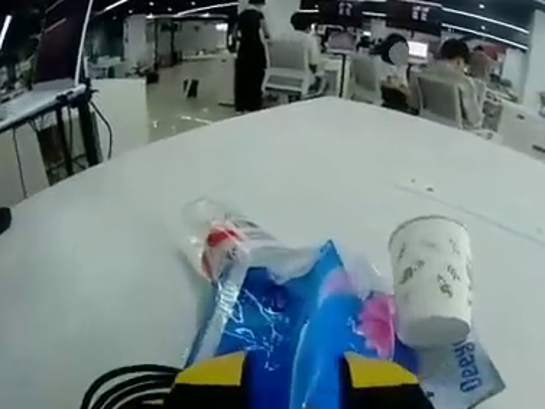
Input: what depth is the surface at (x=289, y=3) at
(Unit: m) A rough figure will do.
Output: Approximately 4.8 m.
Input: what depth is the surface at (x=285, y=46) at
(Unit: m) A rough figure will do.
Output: Approximately 2.7 m.
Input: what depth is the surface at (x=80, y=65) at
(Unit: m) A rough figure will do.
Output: Approximately 0.5 m.
